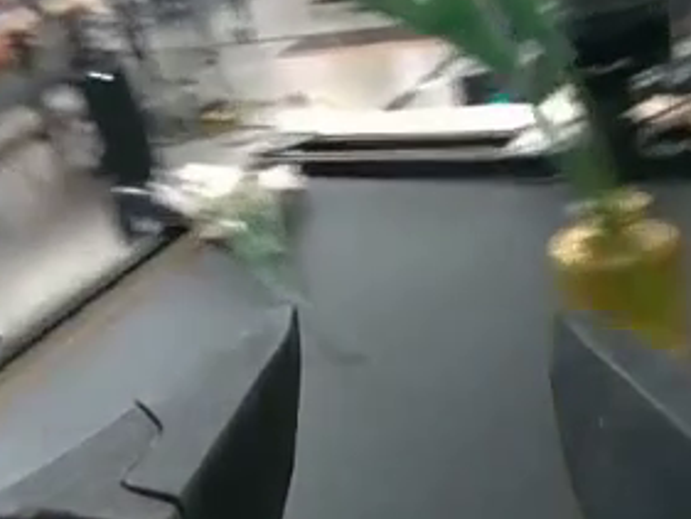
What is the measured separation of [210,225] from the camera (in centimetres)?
75.7

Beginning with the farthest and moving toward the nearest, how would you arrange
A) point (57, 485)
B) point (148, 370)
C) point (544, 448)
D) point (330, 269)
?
1. point (330, 269)
2. point (148, 370)
3. point (544, 448)
4. point (57, 485)

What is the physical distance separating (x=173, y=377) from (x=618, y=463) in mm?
507

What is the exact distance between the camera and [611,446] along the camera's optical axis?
86mm

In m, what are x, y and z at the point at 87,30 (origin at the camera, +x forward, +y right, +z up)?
(4.086, -1.339, 1.188)

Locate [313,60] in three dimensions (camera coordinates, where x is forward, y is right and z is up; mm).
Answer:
(5046, -204, 1277)

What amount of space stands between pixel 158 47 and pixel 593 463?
5.181 metres

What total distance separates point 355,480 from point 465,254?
0.242 m

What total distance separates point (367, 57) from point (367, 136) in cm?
412.6

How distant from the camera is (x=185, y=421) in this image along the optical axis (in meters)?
0.073

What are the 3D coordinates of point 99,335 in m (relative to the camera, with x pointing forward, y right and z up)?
(0.642, -0.195, -0.060)

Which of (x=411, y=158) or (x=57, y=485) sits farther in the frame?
(x=411, y=158)

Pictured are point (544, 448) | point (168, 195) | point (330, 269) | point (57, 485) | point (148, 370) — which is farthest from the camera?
point (168, 195)

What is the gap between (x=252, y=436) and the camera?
77 millimetres

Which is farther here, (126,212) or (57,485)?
(126,212)

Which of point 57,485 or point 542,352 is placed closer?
point 57,485

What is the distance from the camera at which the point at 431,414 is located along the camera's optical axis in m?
0.466

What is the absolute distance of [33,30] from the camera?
12.591ft

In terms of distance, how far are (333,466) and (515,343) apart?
14.2 centimetres

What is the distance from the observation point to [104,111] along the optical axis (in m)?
3.601

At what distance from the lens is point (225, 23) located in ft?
17.682

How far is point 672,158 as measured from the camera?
64.9cm

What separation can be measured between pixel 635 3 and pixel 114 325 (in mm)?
480
